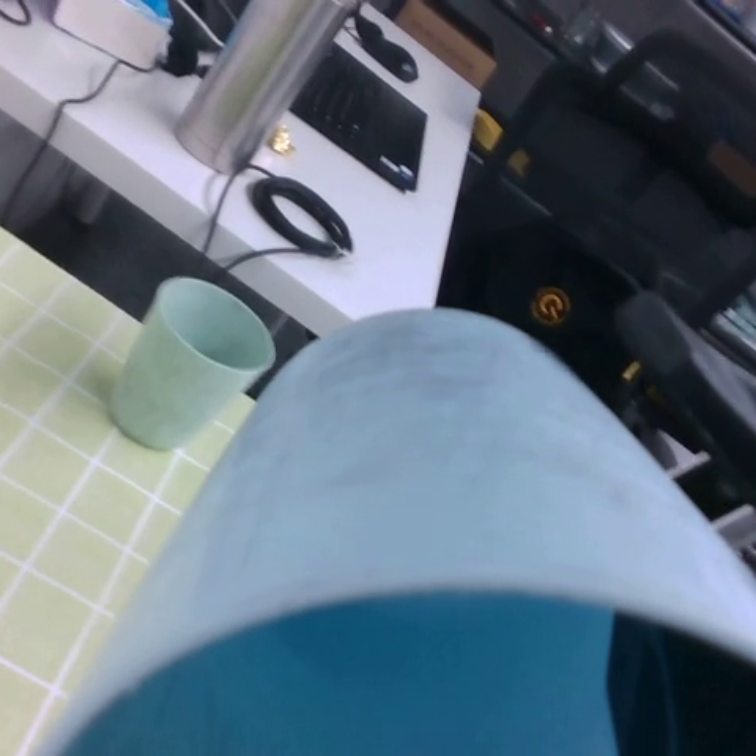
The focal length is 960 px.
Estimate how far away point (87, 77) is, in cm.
104.8
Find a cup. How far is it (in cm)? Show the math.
Position in the image: (185, 392)
Edge pixels: (161, 449), (229, 295)
Size in pixels = sqrt((229 - 161)**2 + (449 - 295)**2) = 168 px
Real size ~ 11.5 cm
Distance from the camera = focal length * real size / size in pixels = 960 * 11.5 / 168 = 65.7 cm
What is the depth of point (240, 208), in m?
1.04
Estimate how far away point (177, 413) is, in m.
0.62
